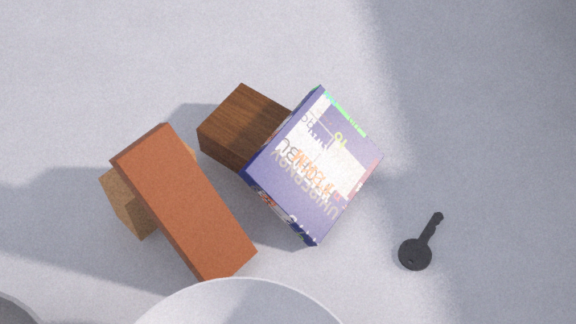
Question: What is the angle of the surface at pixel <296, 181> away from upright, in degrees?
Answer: 56 degrees

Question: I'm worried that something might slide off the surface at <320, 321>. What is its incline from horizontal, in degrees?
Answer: 65 degrees

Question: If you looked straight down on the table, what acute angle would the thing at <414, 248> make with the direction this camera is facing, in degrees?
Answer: 43 degrees

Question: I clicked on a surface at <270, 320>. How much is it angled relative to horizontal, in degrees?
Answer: 59 degrees

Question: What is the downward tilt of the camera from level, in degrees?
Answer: 57 degrees

